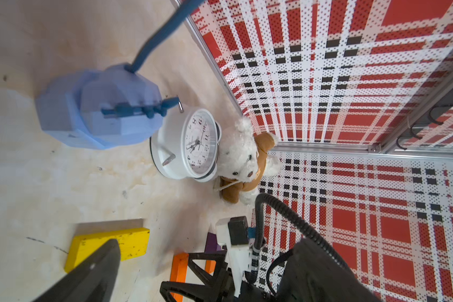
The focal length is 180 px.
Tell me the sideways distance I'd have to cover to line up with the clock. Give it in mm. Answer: Laterally, the clock lies away from the gripper tips by 27 mm to the left.
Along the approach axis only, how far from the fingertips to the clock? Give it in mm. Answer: Looking down the gripper's axis, the fingertips are behind the clock by 155 mm.
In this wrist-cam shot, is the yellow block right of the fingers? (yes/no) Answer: no
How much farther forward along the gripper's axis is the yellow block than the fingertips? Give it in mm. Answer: Counting only the direction the gripper points, the yellow block is ahead of the jaw tips by 86 mm.
